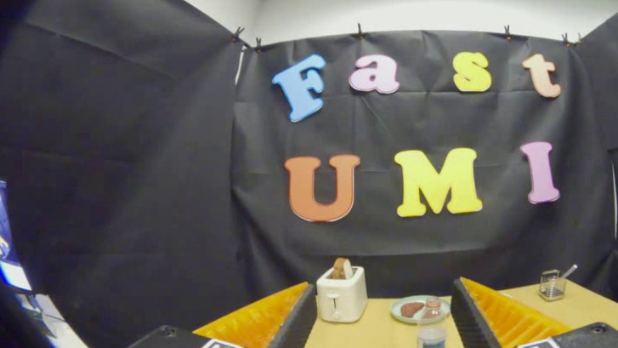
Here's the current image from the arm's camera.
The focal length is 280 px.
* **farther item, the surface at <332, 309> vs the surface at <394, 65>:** the surface at <394, 65>
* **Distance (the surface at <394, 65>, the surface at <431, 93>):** 25.5 centimeters
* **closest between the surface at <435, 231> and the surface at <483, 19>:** the surface at <435, 231>
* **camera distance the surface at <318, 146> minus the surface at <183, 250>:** 23.3 centimeters
